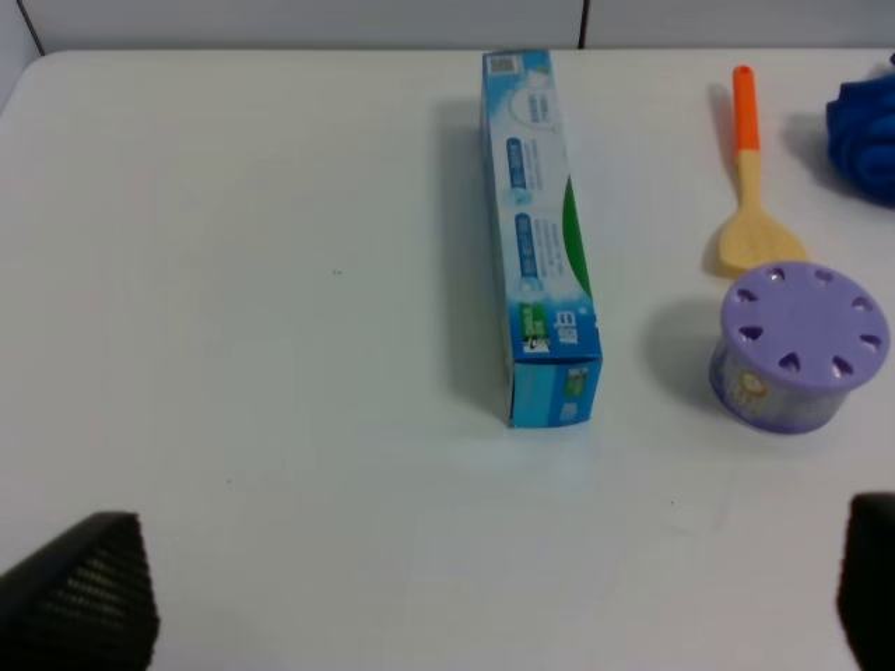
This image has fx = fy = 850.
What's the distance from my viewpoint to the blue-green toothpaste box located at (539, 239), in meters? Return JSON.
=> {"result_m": 0.440}
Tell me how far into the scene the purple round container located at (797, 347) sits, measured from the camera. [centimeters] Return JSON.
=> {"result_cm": 40.3}
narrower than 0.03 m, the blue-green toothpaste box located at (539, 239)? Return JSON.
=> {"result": false}
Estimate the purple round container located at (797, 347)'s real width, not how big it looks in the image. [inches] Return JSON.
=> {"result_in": 3.4}
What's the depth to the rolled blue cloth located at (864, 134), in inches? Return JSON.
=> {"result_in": 20.2}
